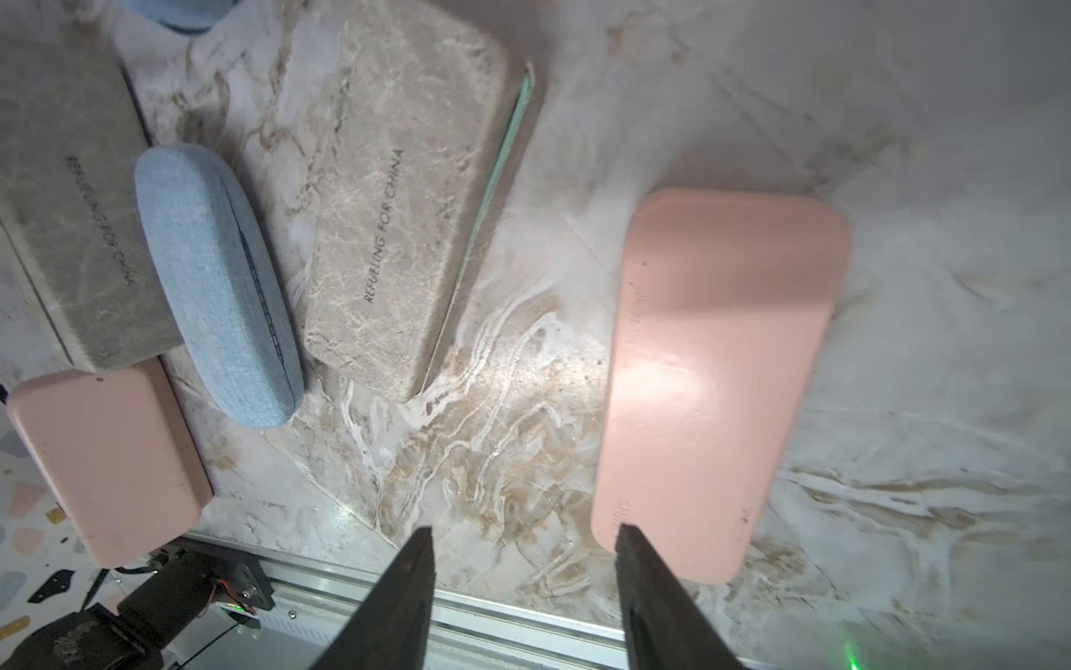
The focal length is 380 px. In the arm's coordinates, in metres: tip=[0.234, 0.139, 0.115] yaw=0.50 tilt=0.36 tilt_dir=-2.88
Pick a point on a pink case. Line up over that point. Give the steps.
Pink case: pixel (734, 266)
Going straight down, the gripper lands at: (602, 364)
Error right in the picture ≈ 0.045 m
Error up in the picture ≈ 0.055 m
Picture right, in the arm's axes = (cos(yaw), sin(yaw)) = (cos(0.50), sin(0.50)) = (0.878, 0.479)
Picture up, in the arm's axes = (-sin(yaw), cos(yaw)) = (-0.479, 0.878)
Move = error right × picture right + error up × picture up = 0.045 × (0.878, 0.479) + 0.055 × (-0.479, 0.878) = (0.013, 0.070) m
New position = tip + move = (0.234, 0.139) + (0.013, 0.070) = (0.247, 0.209) m
Length of the move = √(0.013² + 0.070²) = 0.071 m
Already lined up (within 0.02 m)? 0.071 ≥ 0.02, so no
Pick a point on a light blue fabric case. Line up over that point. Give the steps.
Light blue fabric case: pixel (202, 231)
Going straight down, the gripper lands at: (602, 364)
Error right in the picture ≈ -0.197 m
Error up in the picture ≈ 0.057 m
Picture right, in the arm's axes = (cos(yaw), sin(yaw)) = (cos(0.50), sin(0.50)) = (0.878, 0.479)
Picture up, in the arm's axes = (-sin(yaw), cos(yaw)) = (-0.479, 0.878)
Move = error right × picture right + error up × picture up = -0.197 × (0.878, 0.479) + 0.057 × (-0.479, 0.878) = (-0.200, -0.044) m
New position = tip + move = (0.234, 0.139) + (-0.200, -0.044) = (0.034, 0.095) m
Length of the move = √((-0.200)² + (-0.044)²) = 0.205 m
Already lined up (within 0.02 m)? 0.205 ≥ 0.02, so no
